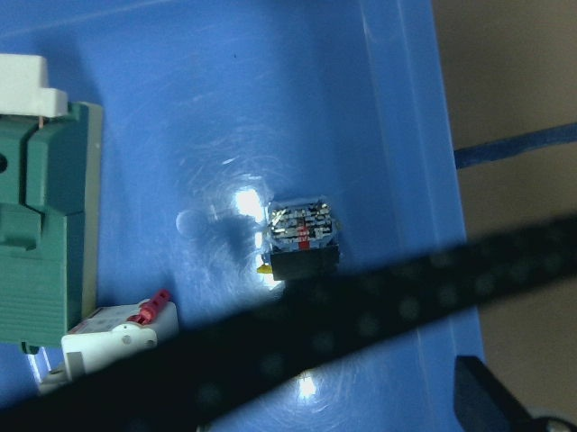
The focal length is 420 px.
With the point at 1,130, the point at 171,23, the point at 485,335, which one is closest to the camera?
the point at 1,130

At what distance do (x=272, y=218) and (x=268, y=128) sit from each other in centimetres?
4.9

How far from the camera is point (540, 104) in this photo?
215mm

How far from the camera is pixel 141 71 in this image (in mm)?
210

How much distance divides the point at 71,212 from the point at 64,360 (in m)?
0.079

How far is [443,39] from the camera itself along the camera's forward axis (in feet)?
0.686

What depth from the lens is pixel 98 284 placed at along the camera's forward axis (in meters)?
0.226

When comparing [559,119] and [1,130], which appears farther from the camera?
[559,119]

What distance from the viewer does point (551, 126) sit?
217 mm

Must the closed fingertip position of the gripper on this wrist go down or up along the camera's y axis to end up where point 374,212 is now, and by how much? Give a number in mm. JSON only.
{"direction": "up", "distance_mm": 60}

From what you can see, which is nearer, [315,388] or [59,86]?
[59,86]

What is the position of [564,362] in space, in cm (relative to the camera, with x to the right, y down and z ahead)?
(15.6, 8.2, 23.7)

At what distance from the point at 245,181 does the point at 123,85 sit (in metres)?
0.078

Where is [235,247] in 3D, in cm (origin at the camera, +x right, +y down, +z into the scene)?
(-3.0, 1.6, 22.4)

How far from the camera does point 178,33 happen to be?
20.7cm

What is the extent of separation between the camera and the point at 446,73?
0.212 meters

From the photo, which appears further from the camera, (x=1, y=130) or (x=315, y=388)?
(x=315, y=388)

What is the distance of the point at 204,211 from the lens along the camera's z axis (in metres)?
0.221

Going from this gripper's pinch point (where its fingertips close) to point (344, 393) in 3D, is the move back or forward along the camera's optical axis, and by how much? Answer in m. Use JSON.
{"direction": "forward", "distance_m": 0.075}

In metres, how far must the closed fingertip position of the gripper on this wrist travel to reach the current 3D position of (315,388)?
0.084

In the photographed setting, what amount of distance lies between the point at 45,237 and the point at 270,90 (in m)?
0.127

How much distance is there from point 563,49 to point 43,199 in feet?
0.844

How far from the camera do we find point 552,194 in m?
0.222

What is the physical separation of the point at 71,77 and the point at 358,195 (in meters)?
0.157

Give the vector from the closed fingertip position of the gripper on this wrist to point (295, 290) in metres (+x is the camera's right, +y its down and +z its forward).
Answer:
(-0.010, -0.018, 0.067)

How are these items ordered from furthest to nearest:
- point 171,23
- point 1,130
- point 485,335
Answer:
point 485,335
point 171,23
point 1,130

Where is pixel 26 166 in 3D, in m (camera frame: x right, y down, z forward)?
(-0.112, -0.021, 0.176)
